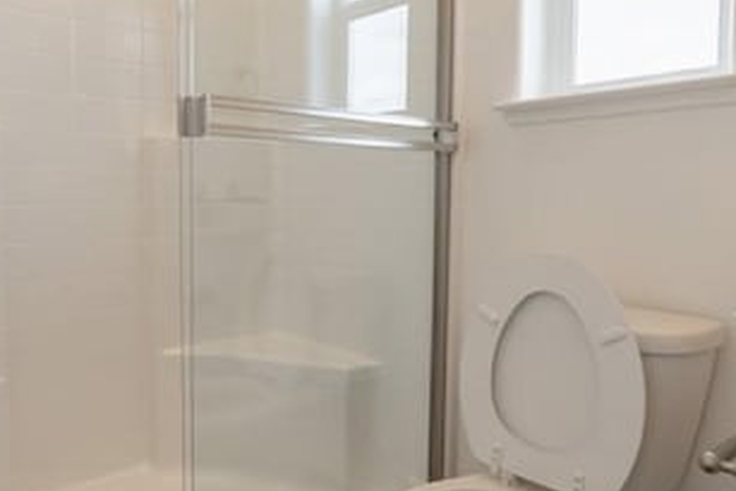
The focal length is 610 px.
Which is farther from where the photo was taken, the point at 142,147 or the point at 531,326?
the point at 142,147

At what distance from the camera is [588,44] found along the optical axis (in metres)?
1.62

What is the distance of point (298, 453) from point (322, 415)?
0.12 m

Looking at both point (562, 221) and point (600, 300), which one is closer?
point (600, 300)

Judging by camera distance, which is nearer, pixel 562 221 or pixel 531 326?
pixel 531 326

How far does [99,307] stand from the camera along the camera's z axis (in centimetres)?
185

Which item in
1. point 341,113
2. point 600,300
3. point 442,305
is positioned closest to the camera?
point 600,300

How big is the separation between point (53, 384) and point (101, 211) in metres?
0.55

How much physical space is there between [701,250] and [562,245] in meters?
0.29

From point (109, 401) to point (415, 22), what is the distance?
1.49 metres

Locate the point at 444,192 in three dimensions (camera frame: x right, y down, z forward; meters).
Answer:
(0.20, -0.15, 1.77)

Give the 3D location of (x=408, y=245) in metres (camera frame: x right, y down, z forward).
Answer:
(0.10, 0.00, 1.78)

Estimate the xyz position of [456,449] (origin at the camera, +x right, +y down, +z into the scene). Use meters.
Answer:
(0.24, 0.60, 1.89)

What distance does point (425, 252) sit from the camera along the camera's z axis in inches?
70.9

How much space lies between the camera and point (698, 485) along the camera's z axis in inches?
55.8

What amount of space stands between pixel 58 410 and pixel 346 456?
0.88 m

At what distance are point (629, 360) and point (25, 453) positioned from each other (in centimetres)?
162

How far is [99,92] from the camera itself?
1795 mm

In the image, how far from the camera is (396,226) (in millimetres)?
1743

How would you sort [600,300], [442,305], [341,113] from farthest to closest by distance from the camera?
[442,305] → [341,113] → [600,300]

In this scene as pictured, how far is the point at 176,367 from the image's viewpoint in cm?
192

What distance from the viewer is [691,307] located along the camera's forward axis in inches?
54.7

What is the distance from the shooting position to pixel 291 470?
159 centimetres
